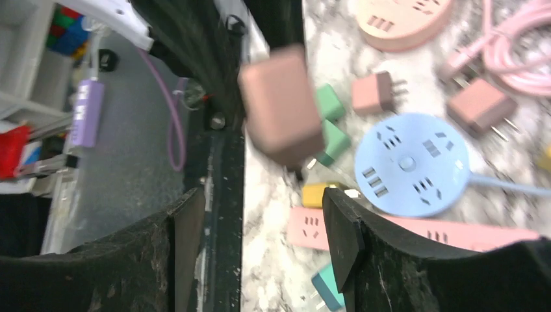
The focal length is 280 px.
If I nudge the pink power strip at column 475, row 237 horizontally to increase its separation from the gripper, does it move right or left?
Right.
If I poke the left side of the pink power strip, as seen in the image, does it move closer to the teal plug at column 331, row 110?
No.
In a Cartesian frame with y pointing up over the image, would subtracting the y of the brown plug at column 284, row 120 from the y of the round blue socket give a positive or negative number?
Negative.
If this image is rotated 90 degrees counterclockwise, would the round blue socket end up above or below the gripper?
Above.
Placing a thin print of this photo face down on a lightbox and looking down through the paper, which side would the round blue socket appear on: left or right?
Left.
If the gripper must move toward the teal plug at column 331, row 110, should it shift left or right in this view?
Right.
